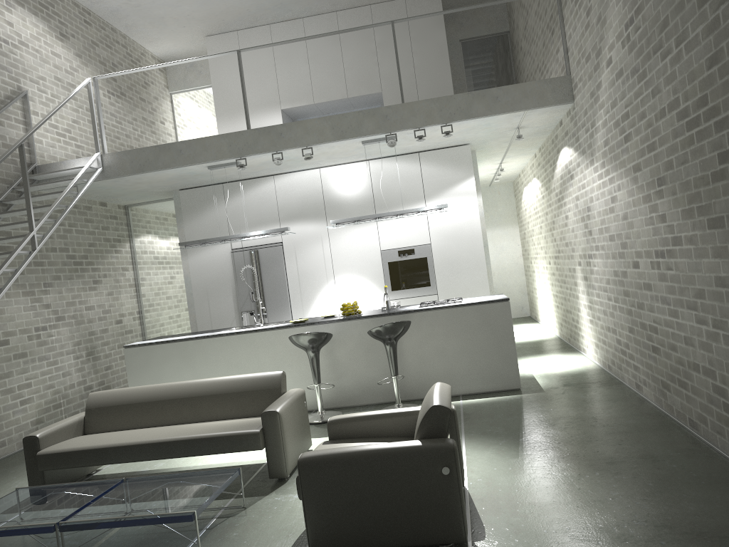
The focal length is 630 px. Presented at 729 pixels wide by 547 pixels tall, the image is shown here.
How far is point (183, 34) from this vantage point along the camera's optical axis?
1106cm

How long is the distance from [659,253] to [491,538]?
8.66 feet

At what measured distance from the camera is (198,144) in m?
7.53

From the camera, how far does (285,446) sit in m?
4.65

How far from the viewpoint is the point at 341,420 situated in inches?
160

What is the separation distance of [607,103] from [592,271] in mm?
2170

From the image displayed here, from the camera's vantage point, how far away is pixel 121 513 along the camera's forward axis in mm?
3636

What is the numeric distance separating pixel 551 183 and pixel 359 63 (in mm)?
4046

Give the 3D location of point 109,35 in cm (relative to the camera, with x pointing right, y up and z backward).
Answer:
(-412, 384, -1018)

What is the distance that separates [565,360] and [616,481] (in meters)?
4.36

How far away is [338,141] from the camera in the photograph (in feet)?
24.0

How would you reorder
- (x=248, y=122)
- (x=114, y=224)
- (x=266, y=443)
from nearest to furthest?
(x=266, y=443) → (x=248, y=122) → (x=114, y=224)

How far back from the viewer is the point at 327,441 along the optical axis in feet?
13.2

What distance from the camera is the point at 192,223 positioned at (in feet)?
30.0

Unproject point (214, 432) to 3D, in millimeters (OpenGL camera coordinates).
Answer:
(-1112, -1181, -4684)

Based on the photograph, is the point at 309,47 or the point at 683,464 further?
the point at 309,47

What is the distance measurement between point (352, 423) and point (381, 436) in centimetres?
21

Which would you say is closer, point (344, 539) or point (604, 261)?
point (344, 539)

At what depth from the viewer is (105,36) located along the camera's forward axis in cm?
1004

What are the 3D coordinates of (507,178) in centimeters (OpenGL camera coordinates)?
(299, 198, -1316)

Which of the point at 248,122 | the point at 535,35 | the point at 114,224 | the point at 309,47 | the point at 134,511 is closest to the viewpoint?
the point at 134,511

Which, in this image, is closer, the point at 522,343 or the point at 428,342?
the point at 428,342

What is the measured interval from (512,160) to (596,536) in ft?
27.4
